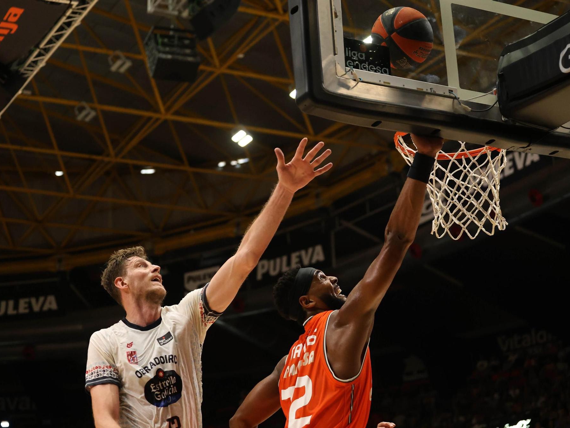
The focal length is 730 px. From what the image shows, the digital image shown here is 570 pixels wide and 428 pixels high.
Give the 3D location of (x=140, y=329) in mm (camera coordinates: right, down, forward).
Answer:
(-770, 613, 3900)

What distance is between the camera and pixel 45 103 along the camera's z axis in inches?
622

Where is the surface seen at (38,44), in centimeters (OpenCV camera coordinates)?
(-273, -188, 812)

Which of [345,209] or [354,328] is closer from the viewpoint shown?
[354,328]

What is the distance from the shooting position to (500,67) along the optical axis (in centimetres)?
384

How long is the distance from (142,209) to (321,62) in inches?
600

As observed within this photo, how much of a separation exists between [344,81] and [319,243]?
39.2ft

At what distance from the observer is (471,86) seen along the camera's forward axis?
12.4 feet

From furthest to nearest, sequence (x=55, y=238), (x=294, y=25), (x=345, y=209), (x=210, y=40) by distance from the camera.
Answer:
(x=55, y=238)
(x=345, y=209)
(x=210, y=40)
(x=294, y=25)

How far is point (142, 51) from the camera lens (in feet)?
38.7

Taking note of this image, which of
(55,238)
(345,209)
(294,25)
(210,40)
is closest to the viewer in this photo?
(294,25)

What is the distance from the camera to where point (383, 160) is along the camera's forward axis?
14.6m

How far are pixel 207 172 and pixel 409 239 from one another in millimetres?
12370

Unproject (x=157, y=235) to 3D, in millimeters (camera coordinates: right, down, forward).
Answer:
(-3108, 517, 17874)

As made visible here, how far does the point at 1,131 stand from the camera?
15.2 meters

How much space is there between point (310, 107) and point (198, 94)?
1212 centimetres

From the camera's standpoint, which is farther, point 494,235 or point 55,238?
point 55,238

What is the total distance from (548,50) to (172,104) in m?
11.4

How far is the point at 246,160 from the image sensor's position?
17.0 meters

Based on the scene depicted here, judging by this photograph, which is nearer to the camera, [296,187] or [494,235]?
[296,187]

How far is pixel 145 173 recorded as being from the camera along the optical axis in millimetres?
18249

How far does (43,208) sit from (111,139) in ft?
11.7

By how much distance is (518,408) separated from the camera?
13.2 meters
